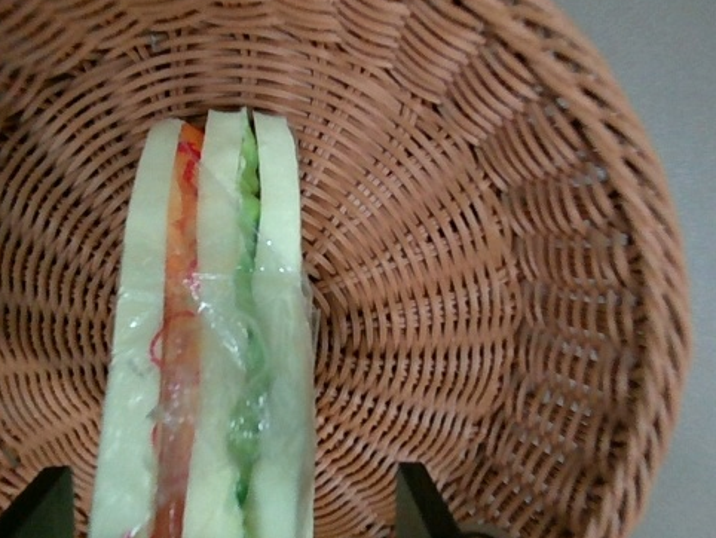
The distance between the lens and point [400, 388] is 9.1in.
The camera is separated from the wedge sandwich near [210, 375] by 5.9in.
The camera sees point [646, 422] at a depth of 7.6in.
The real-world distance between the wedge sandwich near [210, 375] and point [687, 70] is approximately 7.6in.
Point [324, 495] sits 9.2in from the camera.
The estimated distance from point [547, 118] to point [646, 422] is 4.0in.
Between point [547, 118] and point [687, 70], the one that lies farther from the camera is point [687, 70].
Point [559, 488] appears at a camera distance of 8.2in.
